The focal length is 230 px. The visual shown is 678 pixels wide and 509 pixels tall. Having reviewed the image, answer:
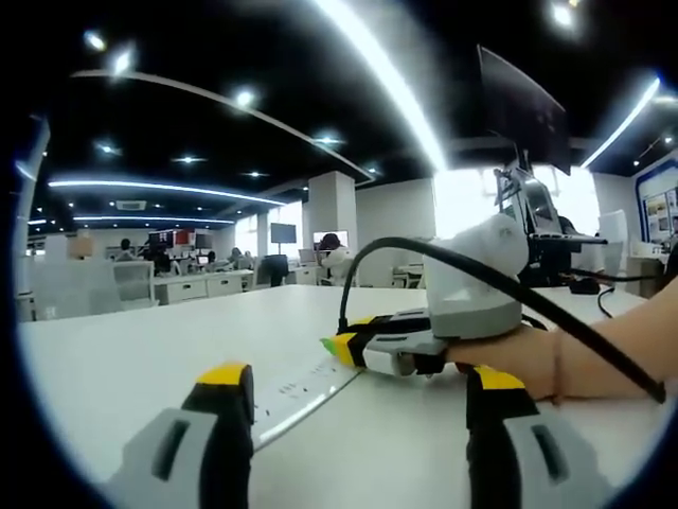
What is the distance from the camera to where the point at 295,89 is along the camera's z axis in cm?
209.0

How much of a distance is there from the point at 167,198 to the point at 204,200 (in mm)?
1113

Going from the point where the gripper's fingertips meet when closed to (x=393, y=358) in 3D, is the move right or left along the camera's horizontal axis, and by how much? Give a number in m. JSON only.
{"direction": "right", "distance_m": 0.032}

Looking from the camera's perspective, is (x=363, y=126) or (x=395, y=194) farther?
(x=395, y=194)

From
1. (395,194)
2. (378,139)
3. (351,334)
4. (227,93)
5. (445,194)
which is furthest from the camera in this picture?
(395,194)

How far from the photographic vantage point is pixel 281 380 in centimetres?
18.7

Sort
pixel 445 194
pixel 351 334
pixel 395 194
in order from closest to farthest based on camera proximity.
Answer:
pixel 351 334
pixel 445 194
pixel 395 194

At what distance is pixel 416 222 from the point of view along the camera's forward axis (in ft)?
16.444

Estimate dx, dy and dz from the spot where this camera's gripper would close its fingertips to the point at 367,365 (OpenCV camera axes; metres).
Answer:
(0.013, 0.039, 0.057)

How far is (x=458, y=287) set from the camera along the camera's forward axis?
0.436ft

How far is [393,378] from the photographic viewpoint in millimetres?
191

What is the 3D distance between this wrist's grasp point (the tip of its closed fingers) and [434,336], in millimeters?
65

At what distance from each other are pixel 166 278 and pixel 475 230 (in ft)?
8.085

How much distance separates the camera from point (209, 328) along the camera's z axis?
33.0cm

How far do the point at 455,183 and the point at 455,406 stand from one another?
16.854 feet

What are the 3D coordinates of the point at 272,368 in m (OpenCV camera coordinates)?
(-0.089, 0.114, 0.210)

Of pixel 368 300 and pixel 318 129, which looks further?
pixel 318 129

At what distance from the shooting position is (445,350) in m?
0.144

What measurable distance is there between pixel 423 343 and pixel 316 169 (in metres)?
4.967

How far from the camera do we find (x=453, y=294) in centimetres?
13.4

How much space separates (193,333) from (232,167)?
4.660 metres

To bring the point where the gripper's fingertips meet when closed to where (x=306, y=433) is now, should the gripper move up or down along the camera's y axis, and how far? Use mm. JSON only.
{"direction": "down", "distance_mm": 65}

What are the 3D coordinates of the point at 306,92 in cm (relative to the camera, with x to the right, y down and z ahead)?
(-61.5, -214.7, 218.6)

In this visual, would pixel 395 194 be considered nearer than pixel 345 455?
No

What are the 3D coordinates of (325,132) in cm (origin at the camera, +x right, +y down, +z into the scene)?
(-48.0, -212.3, 318.4)

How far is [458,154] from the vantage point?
12.186 ft

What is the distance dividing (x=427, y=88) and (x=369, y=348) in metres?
3.136
